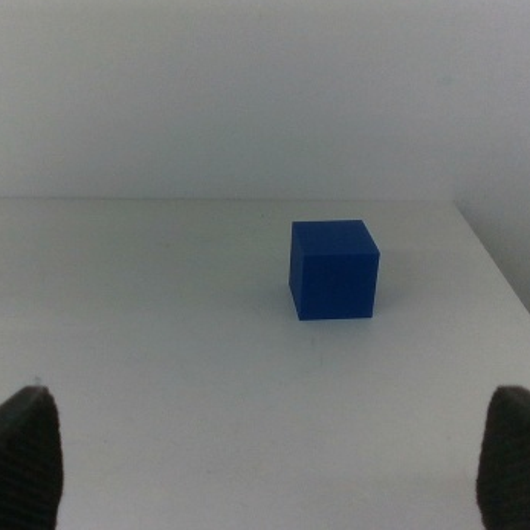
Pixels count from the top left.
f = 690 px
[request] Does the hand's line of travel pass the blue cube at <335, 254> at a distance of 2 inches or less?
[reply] no
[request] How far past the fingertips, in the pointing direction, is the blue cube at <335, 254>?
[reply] 32.0 centimeters
